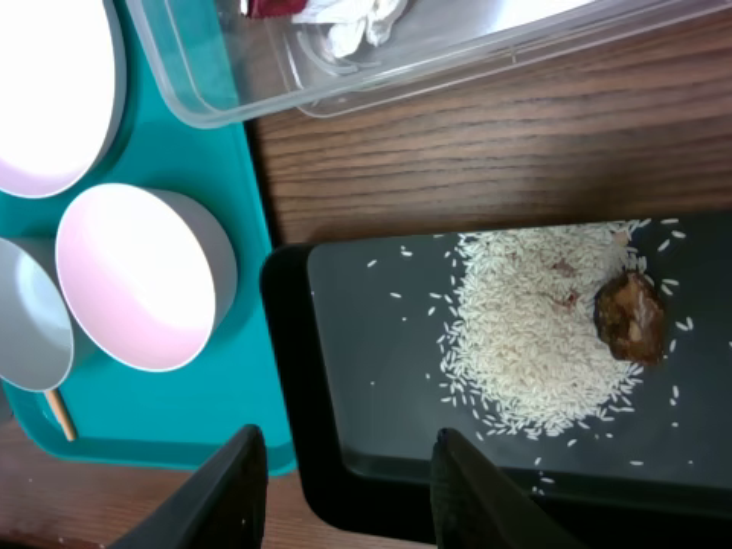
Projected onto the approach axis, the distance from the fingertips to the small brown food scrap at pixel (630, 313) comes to 0.13 metres.
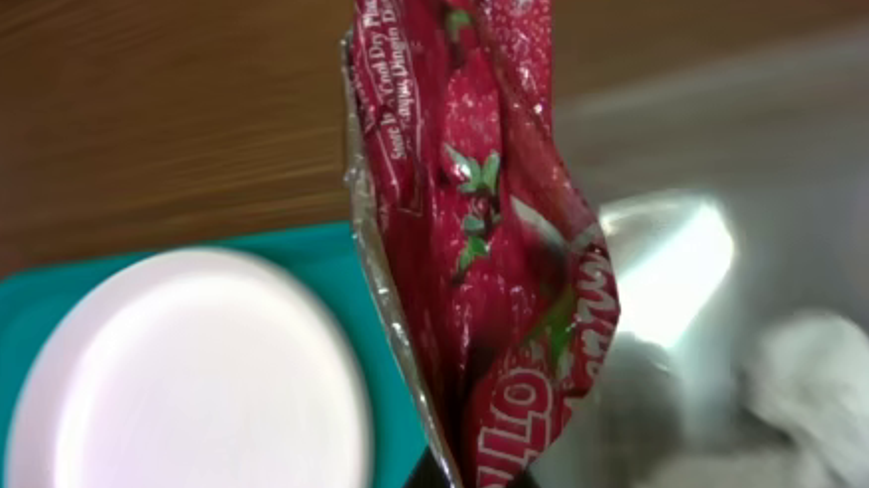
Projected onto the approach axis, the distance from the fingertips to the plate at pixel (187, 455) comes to 0.16 metres.
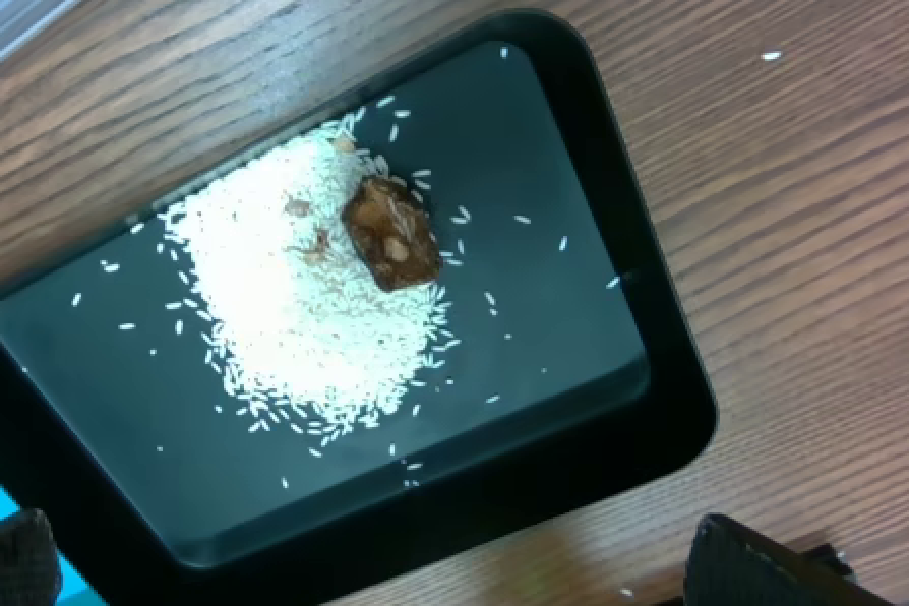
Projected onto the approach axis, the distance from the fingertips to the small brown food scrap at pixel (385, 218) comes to 0.16 metres.
